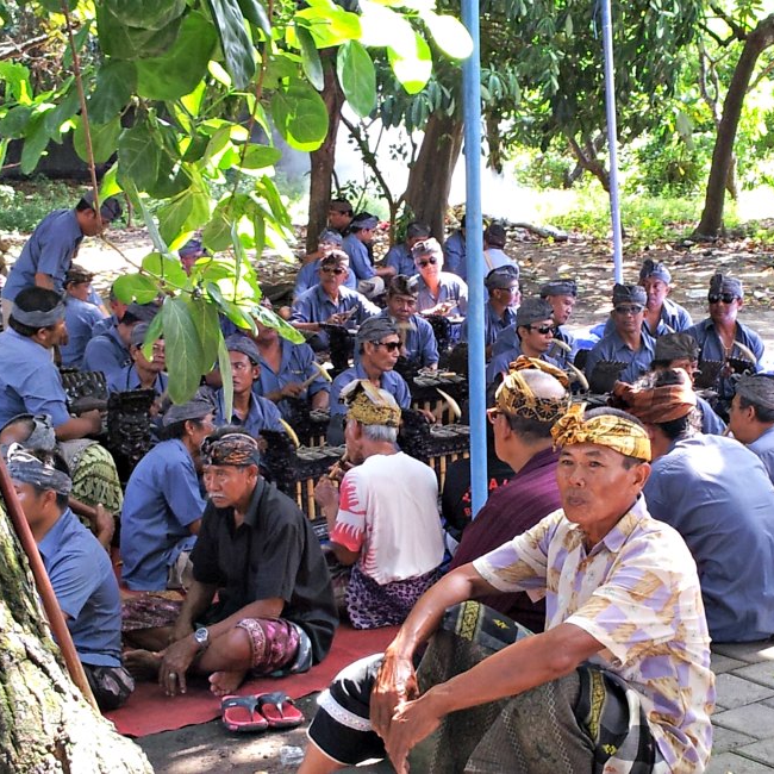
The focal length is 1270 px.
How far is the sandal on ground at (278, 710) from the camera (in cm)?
495.3
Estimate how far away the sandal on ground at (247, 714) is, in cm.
491.0
